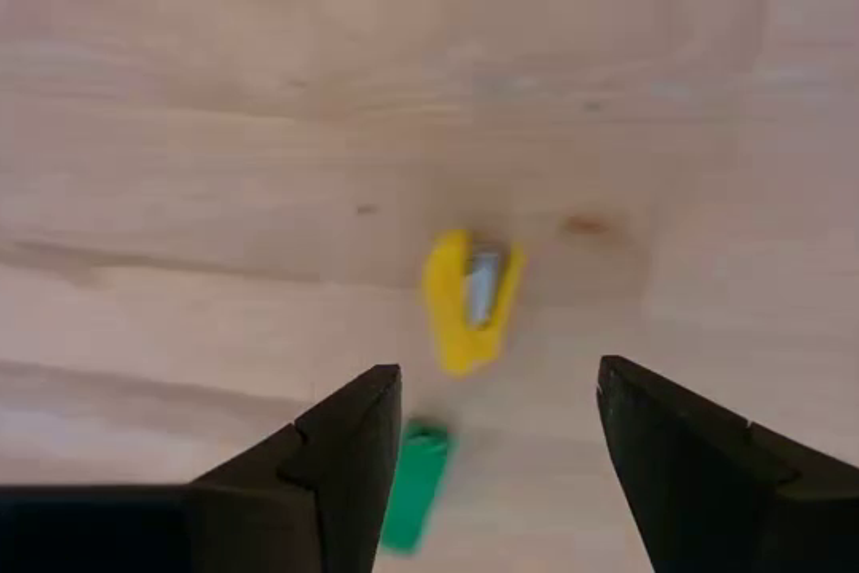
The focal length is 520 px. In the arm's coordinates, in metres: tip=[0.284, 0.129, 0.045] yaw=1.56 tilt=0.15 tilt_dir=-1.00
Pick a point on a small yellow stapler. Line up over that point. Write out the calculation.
Small yellow stapler: pixel (471, 300)
Spot straight below the gripper: (505, 293)
Gap right in the picture ≈ -0.009 m
Gap up in the picture ≈ 0.001 m
Picture right, in the arm's axes = (cos(yaw), sin(yaw)) = (cos(1.56), sin(1.56)) = (0.011, 1.000)
Picture up, in the arm's axes = (-sin(yaw), cos(yaw)) = (-1.000, 0.011)
Move = gap right * picture right + gap up * picture up = -0.009 * (0.011, 1.000) + 0.001 * (-1.000, 0.011) = (-0.001, -0.009) m
New position = tip + move = (0.284, 0.129) + (-0.001, -0.009) = (0.283, 0.120) m
Distance to move = sqrt((-0.001)^2 + (-0.009)^2) = 0.009 m
Lined up before the move (within 0.02 m)? 0.009 < 0.02, so yes
